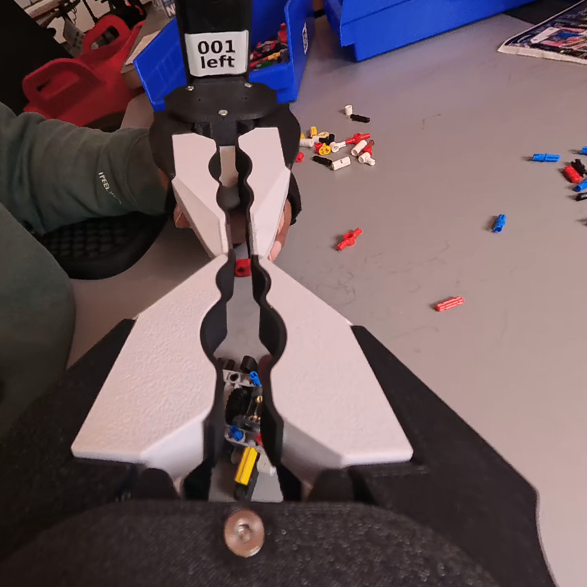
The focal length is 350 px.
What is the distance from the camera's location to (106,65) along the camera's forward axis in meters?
0.744

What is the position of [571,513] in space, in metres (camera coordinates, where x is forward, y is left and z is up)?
(0.161, -0.111, -0.089)

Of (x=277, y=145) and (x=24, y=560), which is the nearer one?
(x=24, y=560)

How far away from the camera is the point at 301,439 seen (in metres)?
0.070

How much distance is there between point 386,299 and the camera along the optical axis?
0.797 feet

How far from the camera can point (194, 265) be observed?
1.012ft

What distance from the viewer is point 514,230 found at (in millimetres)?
256

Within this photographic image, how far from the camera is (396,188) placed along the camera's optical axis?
30.9cm

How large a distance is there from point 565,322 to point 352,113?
30.2 centimetres

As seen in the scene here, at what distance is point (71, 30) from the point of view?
11.234 feet

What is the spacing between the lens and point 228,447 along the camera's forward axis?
0.660ft

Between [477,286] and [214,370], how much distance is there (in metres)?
0.205

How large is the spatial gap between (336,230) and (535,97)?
22.1 cm

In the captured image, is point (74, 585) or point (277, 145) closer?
point (74, 585)

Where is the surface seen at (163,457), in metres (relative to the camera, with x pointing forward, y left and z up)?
(0.062, 0.025, -0.030)

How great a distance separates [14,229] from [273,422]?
1.035 ft

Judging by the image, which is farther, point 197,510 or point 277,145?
point 277,145

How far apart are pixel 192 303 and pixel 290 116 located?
0.552 feet

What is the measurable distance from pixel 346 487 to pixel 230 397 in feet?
0.489

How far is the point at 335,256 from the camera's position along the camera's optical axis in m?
0.277

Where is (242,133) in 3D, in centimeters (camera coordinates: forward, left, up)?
(21.7, 3.4, 10.2)
